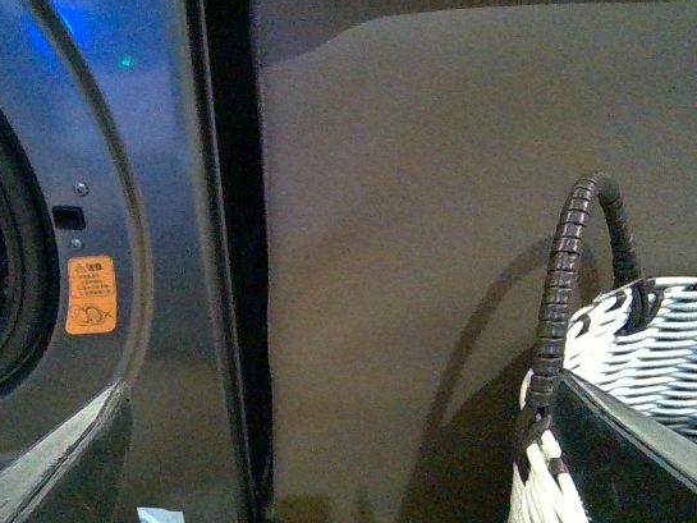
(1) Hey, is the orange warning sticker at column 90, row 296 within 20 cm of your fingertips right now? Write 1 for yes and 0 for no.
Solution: 0
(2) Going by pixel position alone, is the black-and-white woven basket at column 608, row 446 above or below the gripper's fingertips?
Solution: below
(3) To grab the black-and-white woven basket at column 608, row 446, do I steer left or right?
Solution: right
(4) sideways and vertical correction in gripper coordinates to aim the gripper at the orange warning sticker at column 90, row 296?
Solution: 14.2 cm left, 11.5 cm down
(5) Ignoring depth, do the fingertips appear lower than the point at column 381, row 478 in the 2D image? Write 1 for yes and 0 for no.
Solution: 0
